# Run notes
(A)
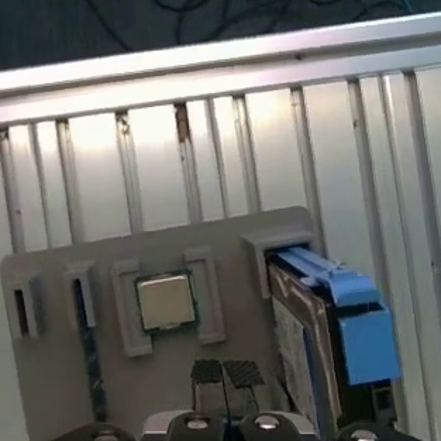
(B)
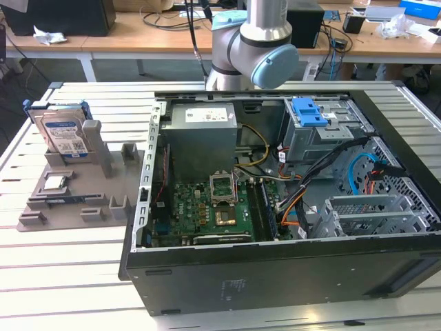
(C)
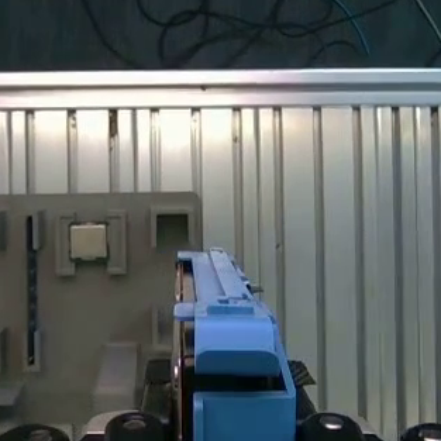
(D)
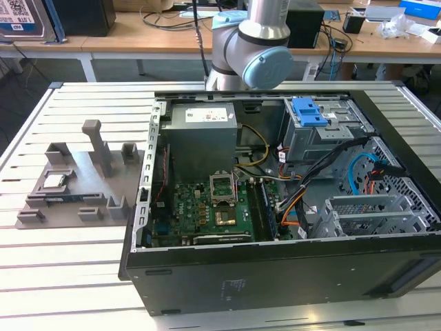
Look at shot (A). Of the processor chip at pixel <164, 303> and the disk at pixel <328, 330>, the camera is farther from the processor chip.
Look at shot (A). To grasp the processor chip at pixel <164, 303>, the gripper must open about 0.03 m.
